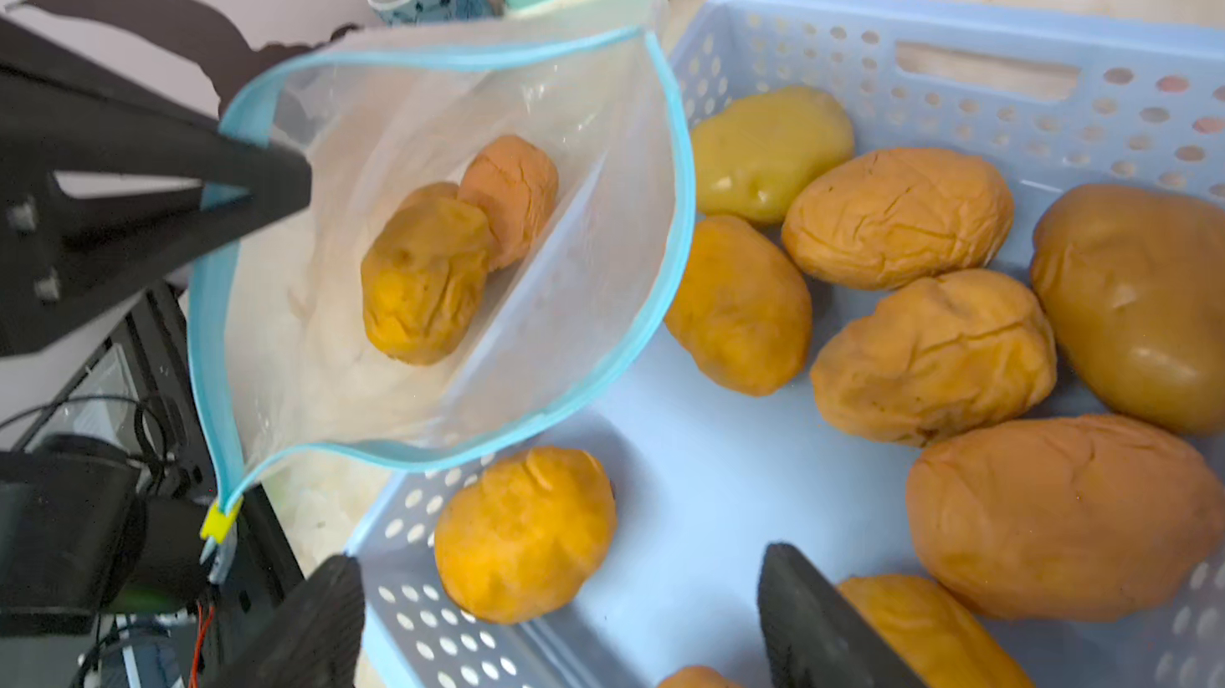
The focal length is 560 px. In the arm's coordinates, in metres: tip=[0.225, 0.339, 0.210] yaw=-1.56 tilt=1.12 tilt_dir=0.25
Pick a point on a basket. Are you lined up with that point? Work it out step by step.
Basket: pixel (1212, 129)
Where the gripper would land if lowered vertically: (756, 642)
Error right in the picture ≈ 0.196 m
Error up in the picture ≈ 0.142 m
Picture right, in the arm's axes = (cos(yaw), sin(yaw)) = (cos(-1.56), sin(-1.56)) = (0.011, -1.000)
Picture up, in the arm's axes = (-sin(yaw), cos(yaw)) = (1.000, 0.011)
Move = error right × picture right + error up × picture up = 0.196 × (0.011, -1.000) + 0.142 × (1.000, 0.011) = (0.144, -0.194) m
Target = tip + move = (0.225, 0.339) + (0.144, -0.194) = (0.369, 0.145) m
Length of the move = √(0.144² + (-0.194)²) = 0.242 m
Lined up (within 0.02 m)? 0.242 ≥ 0.02, so no
